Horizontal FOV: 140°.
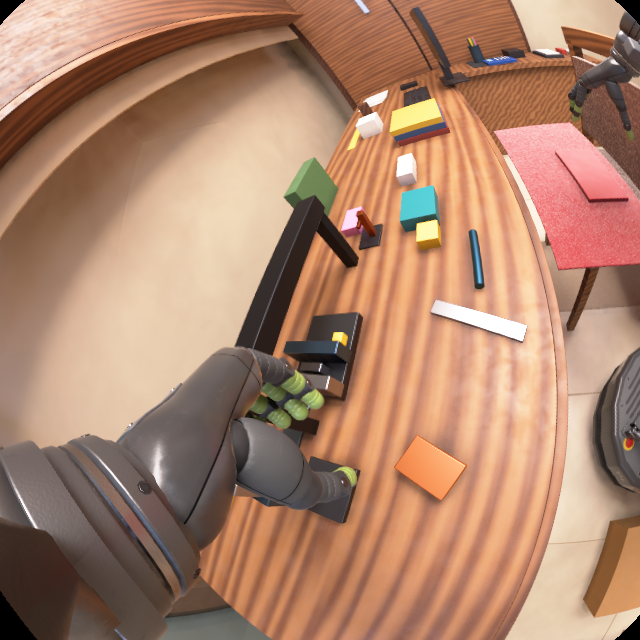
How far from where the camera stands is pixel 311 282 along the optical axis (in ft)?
2.315

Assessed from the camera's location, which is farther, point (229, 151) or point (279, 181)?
point (279, 181)

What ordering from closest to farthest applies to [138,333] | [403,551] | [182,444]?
[182,444] < [403,551] < [138,333]

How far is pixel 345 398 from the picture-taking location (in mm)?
472

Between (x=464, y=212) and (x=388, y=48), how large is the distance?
195.4cm

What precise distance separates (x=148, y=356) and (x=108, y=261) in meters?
0.373

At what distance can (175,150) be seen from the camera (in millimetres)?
868

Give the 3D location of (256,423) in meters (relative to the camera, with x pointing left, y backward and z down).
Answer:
(0.025, -0.095, 0.040)

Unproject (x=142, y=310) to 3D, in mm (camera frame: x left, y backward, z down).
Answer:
(639, -796, -34)

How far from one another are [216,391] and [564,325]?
1.323 m

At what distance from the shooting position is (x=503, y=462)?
0.266 meters

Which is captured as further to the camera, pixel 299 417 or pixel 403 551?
pixel 403 551

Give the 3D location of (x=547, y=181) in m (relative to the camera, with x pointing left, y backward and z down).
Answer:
(-0.532, -0.387, -0.324)

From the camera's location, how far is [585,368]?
0.668m

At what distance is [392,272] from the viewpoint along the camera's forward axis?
21.95 inches

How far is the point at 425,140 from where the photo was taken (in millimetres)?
759

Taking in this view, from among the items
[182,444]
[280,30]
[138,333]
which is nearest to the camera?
[182,444]

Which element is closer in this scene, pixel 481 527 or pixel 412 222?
pixel 481 527

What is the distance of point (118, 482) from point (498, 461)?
0.410 m

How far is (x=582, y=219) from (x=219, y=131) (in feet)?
4.910

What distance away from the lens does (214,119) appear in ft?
3.320

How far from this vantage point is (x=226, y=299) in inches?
43.30

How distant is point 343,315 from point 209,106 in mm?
1357
